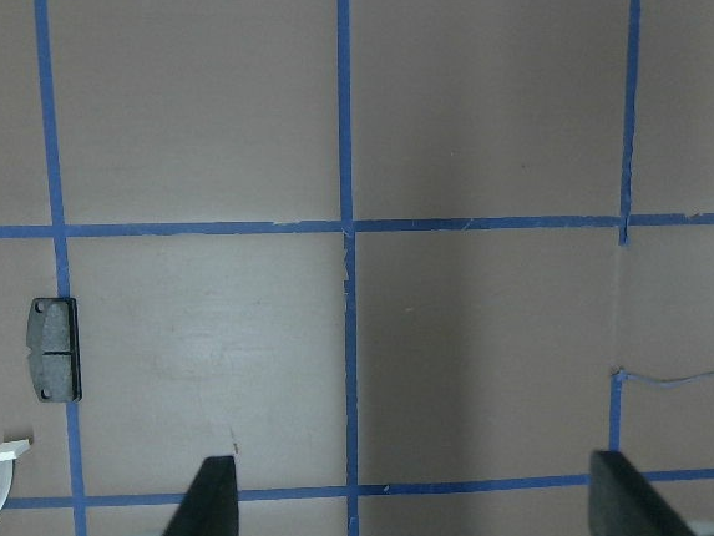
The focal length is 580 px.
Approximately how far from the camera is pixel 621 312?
513 mm

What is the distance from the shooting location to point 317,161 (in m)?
0.483

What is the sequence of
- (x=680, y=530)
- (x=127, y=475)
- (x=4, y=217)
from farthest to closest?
1. (x=127, y=475)
2. (x=4, y=217)
3. (x=680, y=530)

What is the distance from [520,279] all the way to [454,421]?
0.140 m

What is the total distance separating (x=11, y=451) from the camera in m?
0.474

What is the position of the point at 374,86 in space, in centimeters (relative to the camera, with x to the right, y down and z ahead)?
(1.4, -15.0, 47.6)

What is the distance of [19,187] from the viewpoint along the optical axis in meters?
0.475

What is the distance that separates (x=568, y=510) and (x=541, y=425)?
88mm

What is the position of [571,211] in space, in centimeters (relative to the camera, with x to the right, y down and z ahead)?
(18.6, -4.9, 49.8)

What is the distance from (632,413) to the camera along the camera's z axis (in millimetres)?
527

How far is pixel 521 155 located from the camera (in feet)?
1.606

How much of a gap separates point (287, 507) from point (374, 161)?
318mm

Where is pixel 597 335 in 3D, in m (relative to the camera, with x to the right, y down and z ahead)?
(0.215, 0.061, 0.515)

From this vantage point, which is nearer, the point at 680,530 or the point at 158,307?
the point at 680,530

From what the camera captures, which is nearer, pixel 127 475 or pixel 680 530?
pixel 680 530

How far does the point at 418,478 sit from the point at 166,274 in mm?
286

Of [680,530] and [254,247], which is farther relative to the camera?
[254,247]

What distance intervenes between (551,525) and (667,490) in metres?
0.114

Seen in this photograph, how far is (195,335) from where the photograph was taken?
499 millimetres

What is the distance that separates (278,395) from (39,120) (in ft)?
0.988

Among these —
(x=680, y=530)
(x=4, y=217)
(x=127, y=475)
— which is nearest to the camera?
(x=680, y=530)

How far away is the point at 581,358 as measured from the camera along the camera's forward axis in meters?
0.517

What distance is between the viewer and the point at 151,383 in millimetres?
503
